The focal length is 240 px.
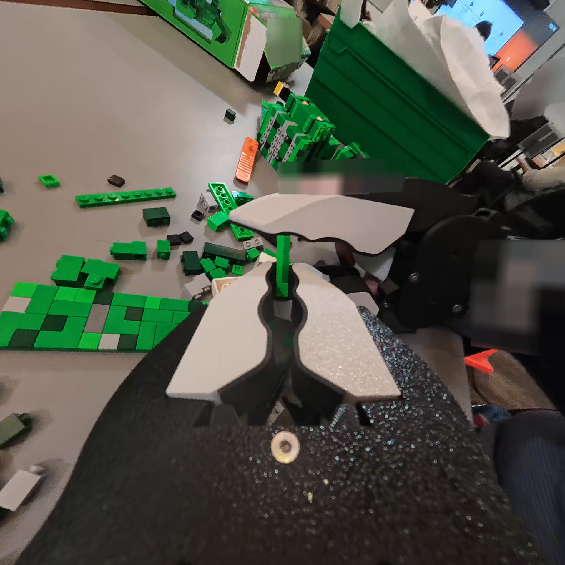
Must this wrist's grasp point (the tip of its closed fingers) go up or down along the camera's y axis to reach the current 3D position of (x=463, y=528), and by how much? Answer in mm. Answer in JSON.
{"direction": "down", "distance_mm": 51}

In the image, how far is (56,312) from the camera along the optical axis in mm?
118

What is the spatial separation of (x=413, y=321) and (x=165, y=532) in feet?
0.50

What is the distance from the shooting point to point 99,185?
17.1 centimetres

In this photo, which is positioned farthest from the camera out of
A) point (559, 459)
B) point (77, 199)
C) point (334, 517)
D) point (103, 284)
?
point (559, 459)

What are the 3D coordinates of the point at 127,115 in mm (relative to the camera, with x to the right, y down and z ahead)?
(-144, -154, 220)

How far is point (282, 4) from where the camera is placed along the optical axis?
424mm

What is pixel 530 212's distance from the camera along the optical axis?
5.692ft

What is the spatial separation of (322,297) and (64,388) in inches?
4.98

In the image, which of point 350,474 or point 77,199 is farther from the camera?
point 77,199

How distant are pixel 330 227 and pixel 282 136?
194 mm

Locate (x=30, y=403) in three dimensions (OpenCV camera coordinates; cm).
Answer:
(-11.0, 5.3, 10.3)

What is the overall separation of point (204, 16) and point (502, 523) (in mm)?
529

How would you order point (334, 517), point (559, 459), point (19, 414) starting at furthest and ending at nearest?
point (559, 459) > point (19, 414) > point (334, 517)

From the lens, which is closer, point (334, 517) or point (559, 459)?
point (334, 517)

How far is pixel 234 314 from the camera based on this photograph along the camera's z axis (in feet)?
0.30

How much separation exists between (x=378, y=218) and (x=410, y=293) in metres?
0.05

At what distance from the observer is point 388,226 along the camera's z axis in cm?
12.2

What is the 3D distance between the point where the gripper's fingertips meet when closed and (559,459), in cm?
34.1

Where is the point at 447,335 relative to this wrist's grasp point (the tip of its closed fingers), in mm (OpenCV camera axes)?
(190, 71, 130)

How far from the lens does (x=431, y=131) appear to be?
0.36 metres

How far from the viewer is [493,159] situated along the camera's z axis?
11.076 feet

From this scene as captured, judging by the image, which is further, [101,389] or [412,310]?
[412,310]

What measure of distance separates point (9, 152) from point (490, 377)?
2.08 m

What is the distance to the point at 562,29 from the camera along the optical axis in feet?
11.70

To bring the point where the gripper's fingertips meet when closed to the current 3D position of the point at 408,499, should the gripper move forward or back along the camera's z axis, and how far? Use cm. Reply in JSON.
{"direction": "back", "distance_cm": 10.1}

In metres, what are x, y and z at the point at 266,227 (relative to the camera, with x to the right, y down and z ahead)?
(-0.008, -0.027, 0.116)
